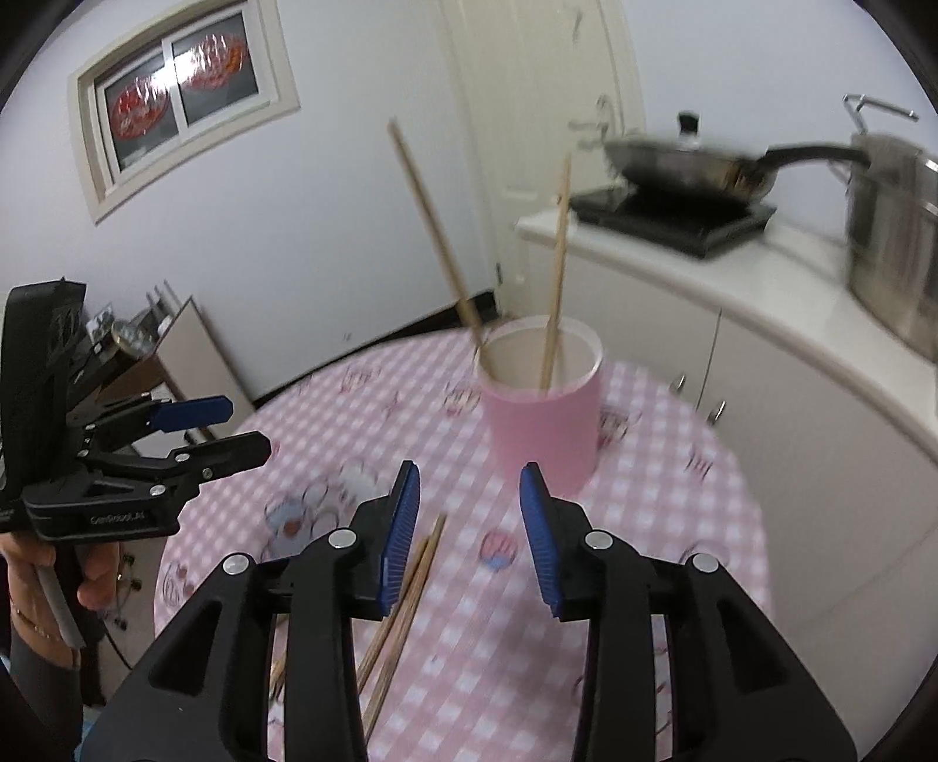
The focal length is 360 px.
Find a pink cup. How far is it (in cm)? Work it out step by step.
Pixel: (551, 429)
Endpoints: (482, 402), (599, 408)
Apparent size = √((599 − 482)² + (408 − 402)²) = 117 px
Actual size ≈ 7.3 cm
Distance = focal length × actual size / apparent size = 360 × 7.3 / 117 = 22.5 cm
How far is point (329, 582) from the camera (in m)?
0.063
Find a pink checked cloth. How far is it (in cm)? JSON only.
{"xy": [490, 676], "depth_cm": 16.4}
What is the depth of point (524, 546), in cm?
23.3
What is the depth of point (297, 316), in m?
1.510
